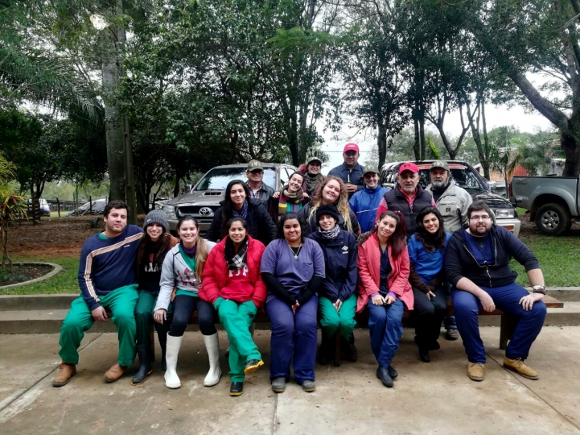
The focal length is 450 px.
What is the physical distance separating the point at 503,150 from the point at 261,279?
2650cm

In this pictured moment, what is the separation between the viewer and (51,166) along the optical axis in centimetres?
2097

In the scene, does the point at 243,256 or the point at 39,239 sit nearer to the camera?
the point at 243,256

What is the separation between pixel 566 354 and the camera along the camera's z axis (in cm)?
448

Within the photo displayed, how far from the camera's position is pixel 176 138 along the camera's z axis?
12.3m

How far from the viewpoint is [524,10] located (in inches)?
432

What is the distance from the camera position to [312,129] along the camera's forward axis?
1588 centimetres

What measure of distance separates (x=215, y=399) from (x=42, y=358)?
2.08m

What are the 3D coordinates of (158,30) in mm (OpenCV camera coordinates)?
(-3308, -4718, 11469)

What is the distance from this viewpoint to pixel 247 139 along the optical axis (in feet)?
42.8

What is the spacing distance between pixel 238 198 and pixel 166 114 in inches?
312

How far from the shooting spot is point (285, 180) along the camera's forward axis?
28.5 feet

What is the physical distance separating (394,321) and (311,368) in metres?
0.83

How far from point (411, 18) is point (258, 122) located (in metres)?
4.98

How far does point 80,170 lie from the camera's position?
2116cm

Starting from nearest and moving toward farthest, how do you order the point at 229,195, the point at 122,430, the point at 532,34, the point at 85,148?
1. the point at 122,430
2. the point at 229,195
3. the point at 532,34
4. the point at 85,148

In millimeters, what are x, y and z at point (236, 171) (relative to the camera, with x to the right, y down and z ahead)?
(-1071, -933, 9172)

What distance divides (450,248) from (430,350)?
1.10 meters

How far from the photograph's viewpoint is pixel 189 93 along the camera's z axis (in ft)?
39.9

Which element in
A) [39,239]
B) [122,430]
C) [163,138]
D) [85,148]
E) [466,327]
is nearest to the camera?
[122,430]

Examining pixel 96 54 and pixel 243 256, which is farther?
pixel 96 54

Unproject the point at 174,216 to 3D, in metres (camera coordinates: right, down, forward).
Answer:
(-2.06, -0.02, 8.07)
